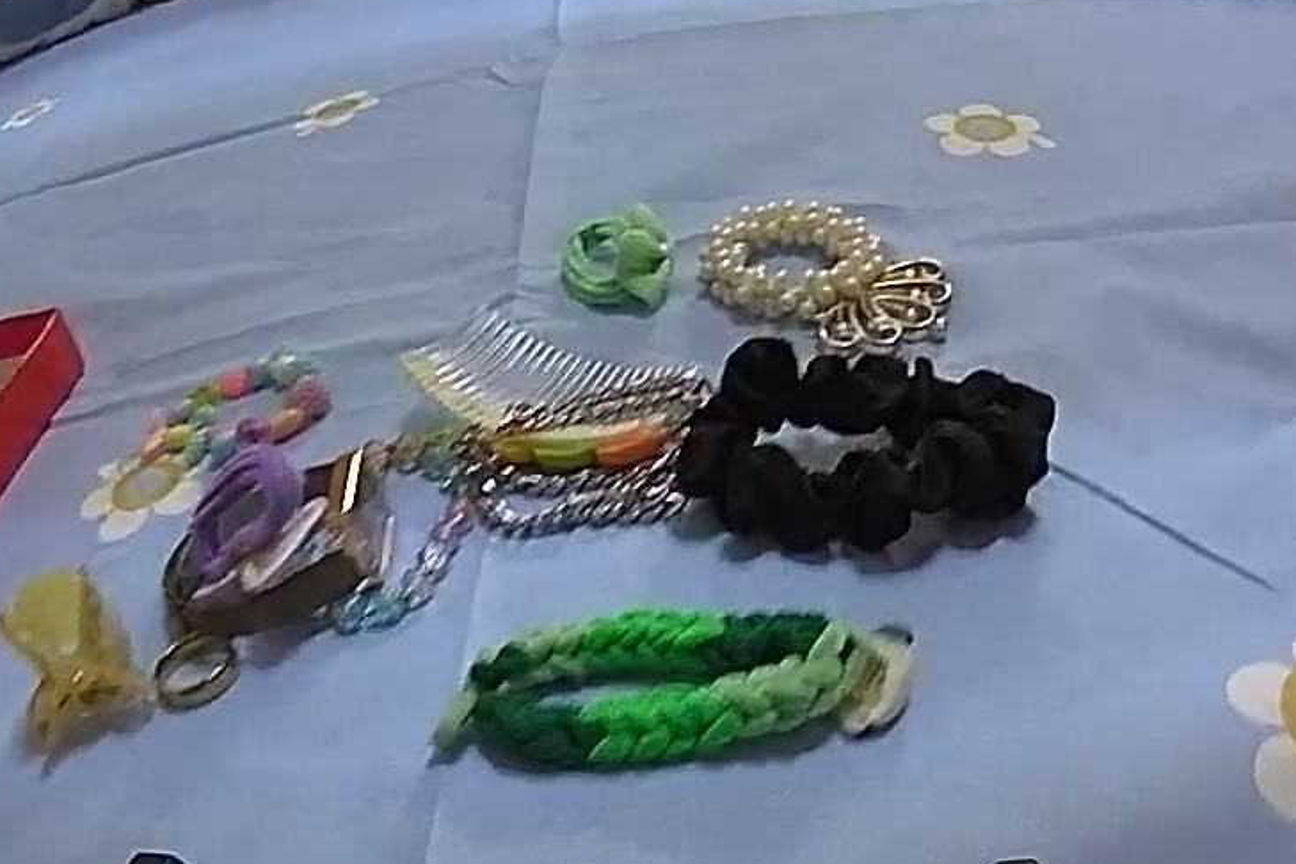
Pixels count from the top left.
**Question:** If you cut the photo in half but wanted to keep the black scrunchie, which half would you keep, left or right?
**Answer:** Right

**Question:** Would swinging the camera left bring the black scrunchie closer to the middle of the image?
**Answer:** No

